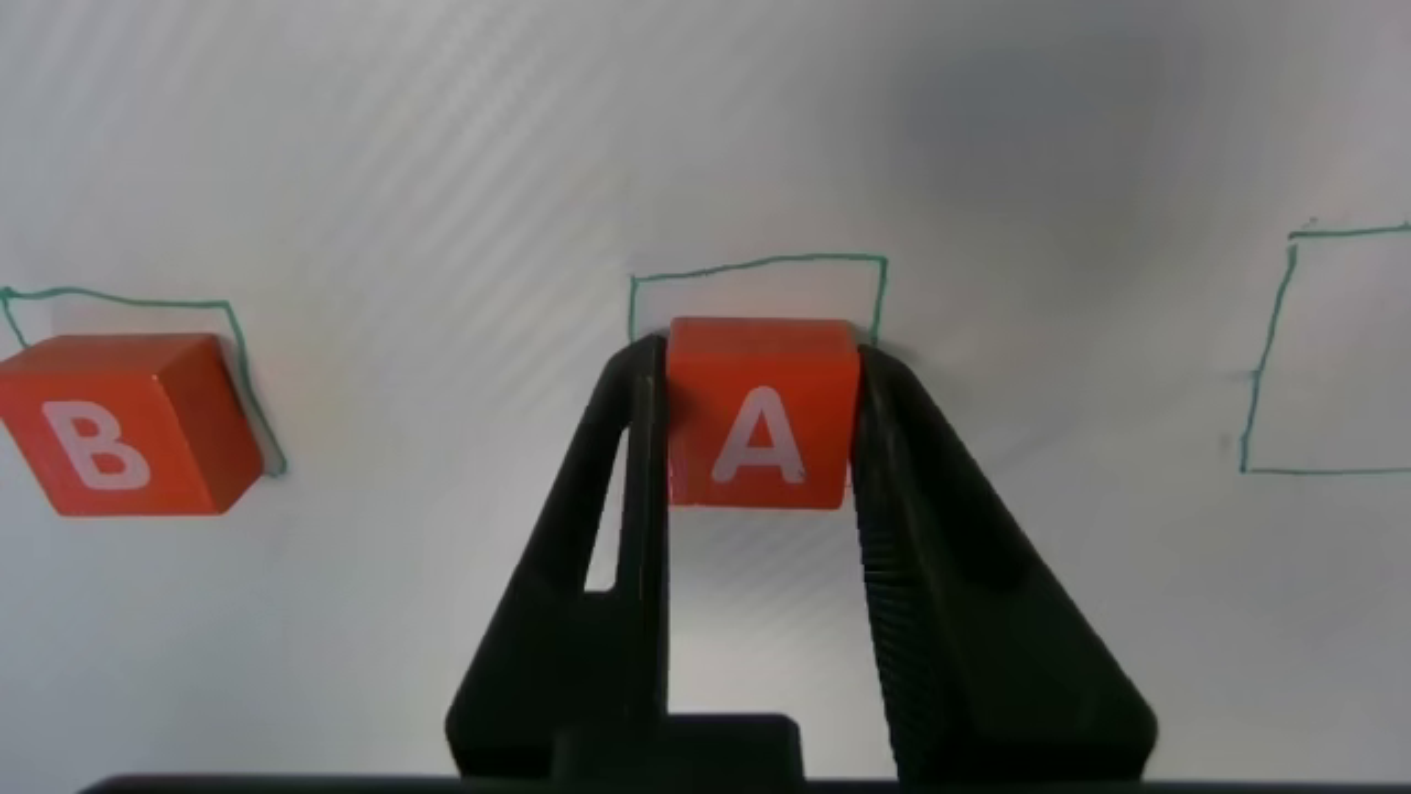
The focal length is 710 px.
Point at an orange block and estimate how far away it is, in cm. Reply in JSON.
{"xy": [120, 404], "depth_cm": 11.5}
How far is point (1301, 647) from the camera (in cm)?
15.5
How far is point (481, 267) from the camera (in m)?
0.117
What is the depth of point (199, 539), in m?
0.147
